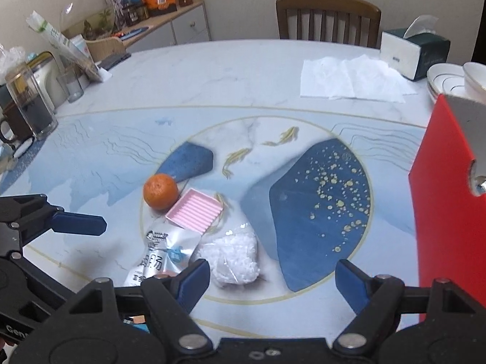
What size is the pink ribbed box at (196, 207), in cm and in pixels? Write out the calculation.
Actual span ≈ 4.2 cm
Edge pixels: (183, 228), (206, 194)
Span in the image = √((206 − 183)² + (228 − 194)²) = 41 px
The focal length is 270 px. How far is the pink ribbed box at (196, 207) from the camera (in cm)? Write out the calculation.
Distance from the camera = focal length × actual span / span in the image = 270 × 4.2 / 41 = 27.7 cm
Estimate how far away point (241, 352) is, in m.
0.053
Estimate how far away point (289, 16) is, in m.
1.010
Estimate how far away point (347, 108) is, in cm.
36.1
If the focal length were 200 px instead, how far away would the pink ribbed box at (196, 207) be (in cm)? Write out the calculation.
Distance from the camera = focal length × actual span / span in the image = 200 × 4.2 / 41 = 20.5 cm
